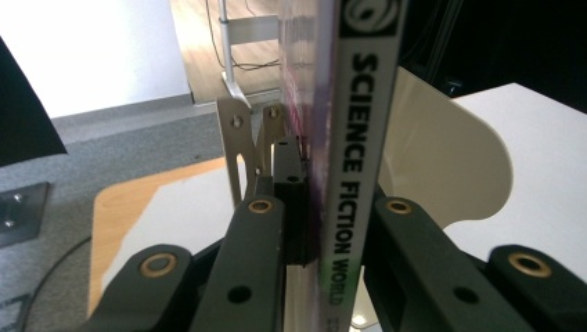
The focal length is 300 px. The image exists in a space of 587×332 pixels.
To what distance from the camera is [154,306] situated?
51 millimetres

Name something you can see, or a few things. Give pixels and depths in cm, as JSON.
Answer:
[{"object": "spine lettering", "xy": [348, 204], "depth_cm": 6.1}]

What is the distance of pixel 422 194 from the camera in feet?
0.880

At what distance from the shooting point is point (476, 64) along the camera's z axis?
139.8cm

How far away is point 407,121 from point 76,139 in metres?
1.780

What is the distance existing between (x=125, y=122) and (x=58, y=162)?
1.235 ft

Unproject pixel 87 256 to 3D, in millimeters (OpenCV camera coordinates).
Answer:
(-716, 315, 1037)

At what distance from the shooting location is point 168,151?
1.484 meters

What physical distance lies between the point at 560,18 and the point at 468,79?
17.62 inches

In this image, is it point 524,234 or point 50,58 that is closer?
point 524,234

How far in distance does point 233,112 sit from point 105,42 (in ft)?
5.199

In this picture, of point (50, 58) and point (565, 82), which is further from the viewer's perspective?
point (50, 58)

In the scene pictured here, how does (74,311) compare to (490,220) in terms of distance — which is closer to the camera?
(490,220)

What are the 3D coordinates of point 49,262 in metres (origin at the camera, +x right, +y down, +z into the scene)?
(-0.839, 0.329, 1.023)

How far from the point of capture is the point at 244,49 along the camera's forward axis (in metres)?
2.505

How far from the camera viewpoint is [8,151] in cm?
105.7

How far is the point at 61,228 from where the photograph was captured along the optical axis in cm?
112.4

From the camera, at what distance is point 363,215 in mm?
62
